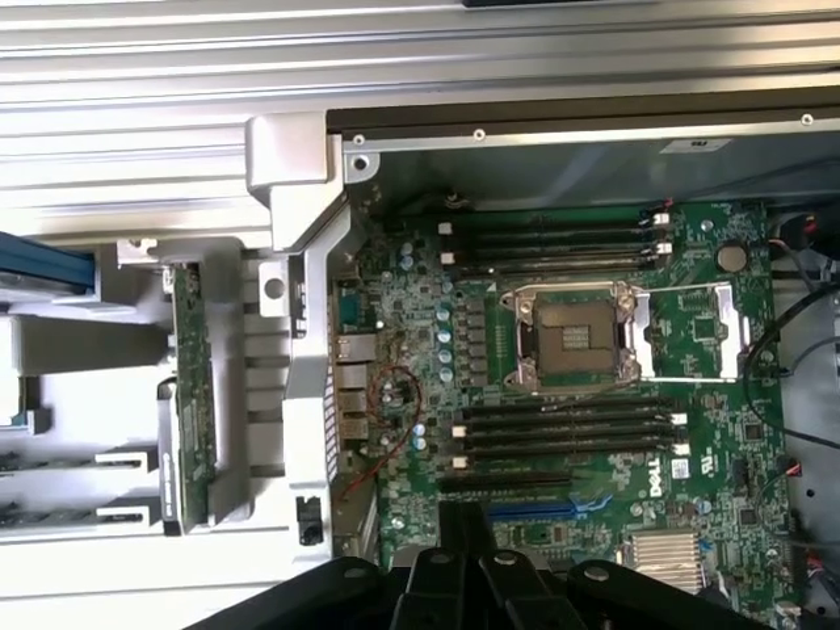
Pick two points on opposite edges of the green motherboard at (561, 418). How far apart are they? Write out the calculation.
Real size ≈ 26.9 cm
Endpoints: (365, 428), (747, 409)
Size in pixels = √((747 - 365)² + (428 - 409)²) = 382 px
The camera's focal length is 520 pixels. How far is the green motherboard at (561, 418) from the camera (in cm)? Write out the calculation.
Distance = focal length × real size / size in pixels = 520 × 26.9 / 382 = 36.6 cm
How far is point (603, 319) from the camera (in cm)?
36.2
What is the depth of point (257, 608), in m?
0.09
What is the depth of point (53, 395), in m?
0.37
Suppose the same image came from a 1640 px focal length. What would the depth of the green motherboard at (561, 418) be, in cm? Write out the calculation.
Distance = focal length × real size / size in pixels = 1640 × 26.9 / 382 = 115.5 cm
